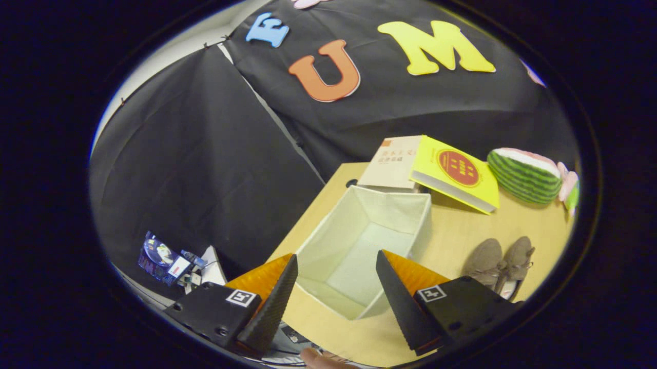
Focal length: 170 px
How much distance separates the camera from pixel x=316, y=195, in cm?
110.4 centimeters
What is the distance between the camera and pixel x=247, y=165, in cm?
82.5 centimeters
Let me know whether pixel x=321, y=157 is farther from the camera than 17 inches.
Yes
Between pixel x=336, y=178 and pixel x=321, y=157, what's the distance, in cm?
24.4 centimeters
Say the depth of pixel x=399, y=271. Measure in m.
0.095 meters
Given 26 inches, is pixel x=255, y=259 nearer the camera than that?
No
